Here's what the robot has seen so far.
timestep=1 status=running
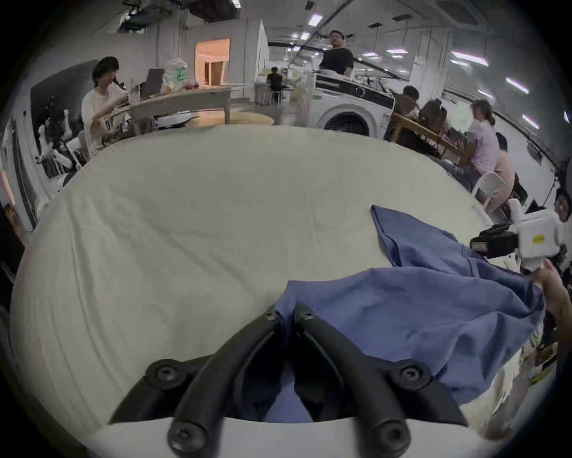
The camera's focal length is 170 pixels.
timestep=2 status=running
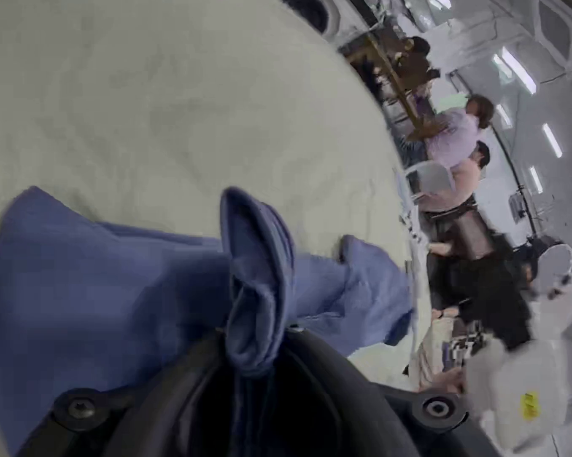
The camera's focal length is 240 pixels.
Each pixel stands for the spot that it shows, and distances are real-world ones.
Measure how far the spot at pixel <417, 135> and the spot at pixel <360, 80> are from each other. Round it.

It's about 69 cm.

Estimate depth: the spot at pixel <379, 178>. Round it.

It's roughly 57 cm from the lens.

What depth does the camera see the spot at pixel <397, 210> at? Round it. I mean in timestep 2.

Maybe 64 cm.

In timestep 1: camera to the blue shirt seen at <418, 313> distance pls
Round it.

14 cm from the camera.

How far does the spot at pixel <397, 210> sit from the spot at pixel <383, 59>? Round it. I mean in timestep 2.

roughly 103 cm

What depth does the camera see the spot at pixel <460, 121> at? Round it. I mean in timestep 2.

114 cm or so.

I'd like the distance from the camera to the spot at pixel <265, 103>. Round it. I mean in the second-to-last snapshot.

Approximately 451 cm.

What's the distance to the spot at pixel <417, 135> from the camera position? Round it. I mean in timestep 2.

About 138 cm.

